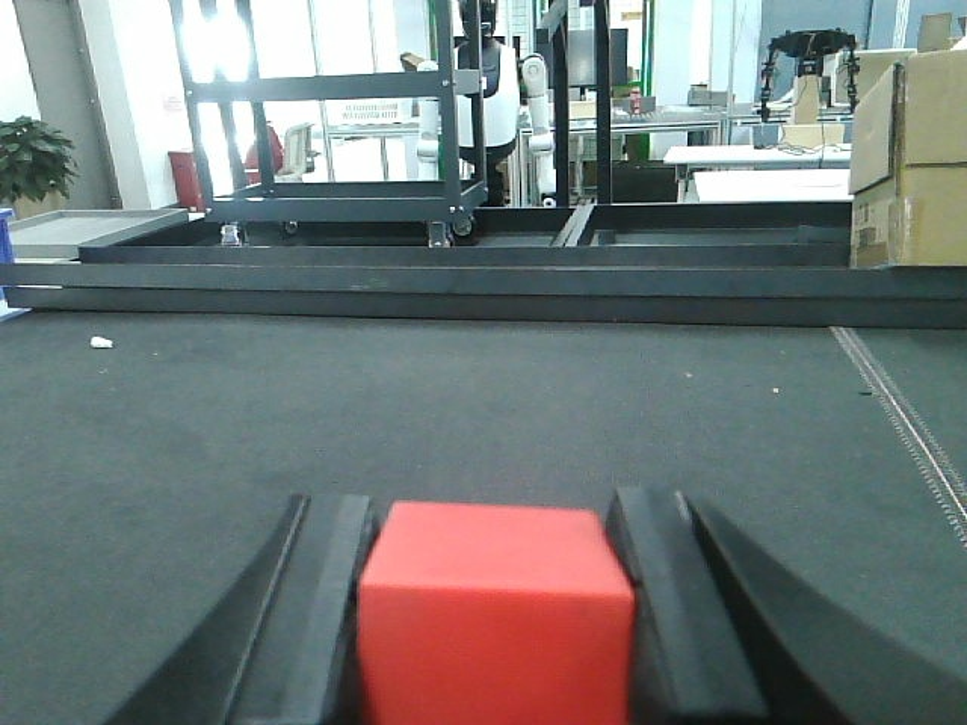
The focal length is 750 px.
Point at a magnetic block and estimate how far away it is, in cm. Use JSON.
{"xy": [496, 633], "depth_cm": 8.6}
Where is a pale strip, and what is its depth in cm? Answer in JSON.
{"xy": [907, 438], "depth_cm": 69.2}
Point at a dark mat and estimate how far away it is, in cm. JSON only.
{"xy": [454, 410], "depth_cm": 80.3}
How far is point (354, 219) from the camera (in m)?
1.778
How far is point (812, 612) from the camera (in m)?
0.082
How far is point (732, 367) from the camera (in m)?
0.864
